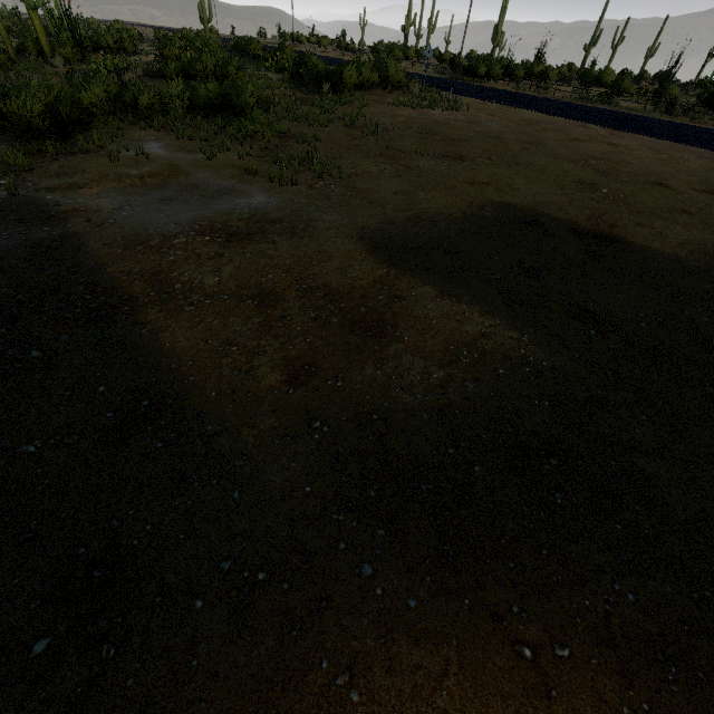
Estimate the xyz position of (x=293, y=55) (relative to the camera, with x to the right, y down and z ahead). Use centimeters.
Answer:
(-570, -2729, 3228)

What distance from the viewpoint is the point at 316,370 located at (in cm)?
469

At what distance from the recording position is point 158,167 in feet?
35.7

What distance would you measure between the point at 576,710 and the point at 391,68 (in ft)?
97.9

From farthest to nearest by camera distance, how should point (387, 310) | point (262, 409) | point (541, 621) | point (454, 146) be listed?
1. point (454, 146)
2. point (387, 310)
3. point (262, 409)
4. point (541, 621)

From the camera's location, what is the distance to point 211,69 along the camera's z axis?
73.3 ft

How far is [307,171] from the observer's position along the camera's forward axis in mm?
11359

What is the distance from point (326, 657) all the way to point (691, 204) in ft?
48.5

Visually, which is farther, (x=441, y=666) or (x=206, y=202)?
(x=206, y=202)

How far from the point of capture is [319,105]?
1948 cm

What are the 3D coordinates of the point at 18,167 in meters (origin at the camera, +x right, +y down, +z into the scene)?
(-9.19, -5.13, 9.69)

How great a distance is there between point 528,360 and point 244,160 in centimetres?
1147

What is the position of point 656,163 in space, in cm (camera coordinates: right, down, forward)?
(1200, -775, 1430)

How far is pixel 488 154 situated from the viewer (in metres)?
14.0

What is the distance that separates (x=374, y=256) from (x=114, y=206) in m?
6.36

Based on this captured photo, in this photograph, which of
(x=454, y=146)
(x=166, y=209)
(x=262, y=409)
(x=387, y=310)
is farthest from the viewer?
(x=454, y=146)

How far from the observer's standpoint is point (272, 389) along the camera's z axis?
4.38m

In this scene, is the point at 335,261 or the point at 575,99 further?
the point at 575,99

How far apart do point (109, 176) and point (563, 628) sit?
13251 millimetres

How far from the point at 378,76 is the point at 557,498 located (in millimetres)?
29151

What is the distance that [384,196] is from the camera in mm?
9906

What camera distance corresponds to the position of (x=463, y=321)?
5566mm

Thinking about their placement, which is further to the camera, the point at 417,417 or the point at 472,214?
the point at 472,214
